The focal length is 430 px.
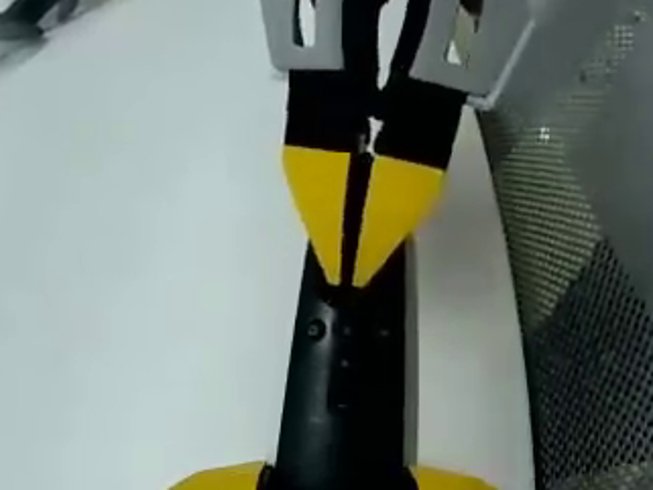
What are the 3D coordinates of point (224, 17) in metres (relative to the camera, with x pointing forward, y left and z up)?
(0.347, 0.094, 0.208)

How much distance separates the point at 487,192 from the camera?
195 mm

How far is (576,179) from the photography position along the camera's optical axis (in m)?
0.173

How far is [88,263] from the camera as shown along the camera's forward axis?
17.9 centimetres

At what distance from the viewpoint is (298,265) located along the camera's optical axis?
0.174 metres

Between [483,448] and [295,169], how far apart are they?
4.19 inches

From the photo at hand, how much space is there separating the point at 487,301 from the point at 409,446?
65mm

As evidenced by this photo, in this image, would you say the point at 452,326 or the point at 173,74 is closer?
the point at 452,326

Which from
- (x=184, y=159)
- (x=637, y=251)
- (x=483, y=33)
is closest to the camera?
(x=483, y=33)

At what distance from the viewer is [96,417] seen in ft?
0.442

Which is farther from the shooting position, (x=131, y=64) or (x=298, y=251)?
(x=131, y=64)

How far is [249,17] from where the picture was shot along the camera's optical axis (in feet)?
1.120

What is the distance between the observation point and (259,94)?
0.256 meters

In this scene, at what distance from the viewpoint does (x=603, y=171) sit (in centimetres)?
15.9

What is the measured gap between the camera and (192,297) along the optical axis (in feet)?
0.546

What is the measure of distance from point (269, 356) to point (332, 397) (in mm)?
41

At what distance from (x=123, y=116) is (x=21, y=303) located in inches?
5.57

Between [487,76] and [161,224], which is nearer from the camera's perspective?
[487,76]

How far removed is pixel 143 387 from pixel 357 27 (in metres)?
0.139

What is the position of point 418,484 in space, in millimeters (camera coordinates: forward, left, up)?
(89, -21, -57)

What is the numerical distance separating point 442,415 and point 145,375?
0.108 metres

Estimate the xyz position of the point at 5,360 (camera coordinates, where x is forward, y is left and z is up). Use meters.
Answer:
(0.148, 0.144, -0.050)

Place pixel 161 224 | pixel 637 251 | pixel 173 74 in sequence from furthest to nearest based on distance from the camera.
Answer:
pixel 173 74 > pixel 161 224 > pixel 637 251
